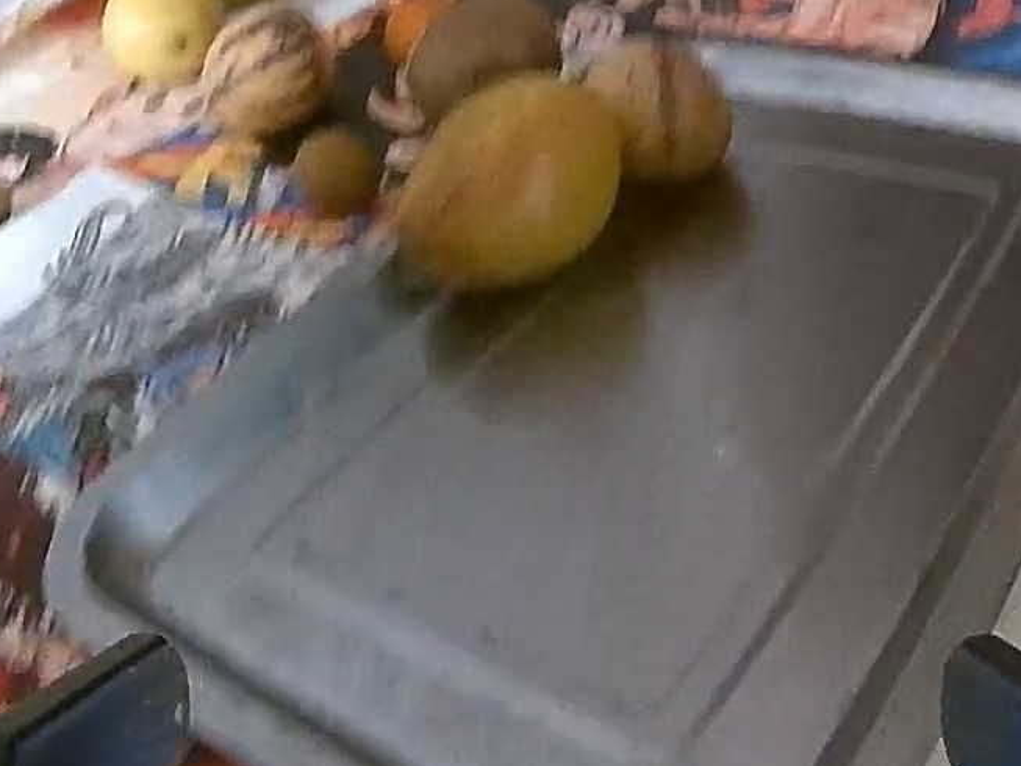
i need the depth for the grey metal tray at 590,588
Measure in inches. Approx. 9.7 in
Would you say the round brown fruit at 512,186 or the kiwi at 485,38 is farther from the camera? The kiwi
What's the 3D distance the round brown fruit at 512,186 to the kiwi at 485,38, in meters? Approx. 0.089 m
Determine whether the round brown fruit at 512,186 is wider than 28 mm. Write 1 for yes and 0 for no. 1
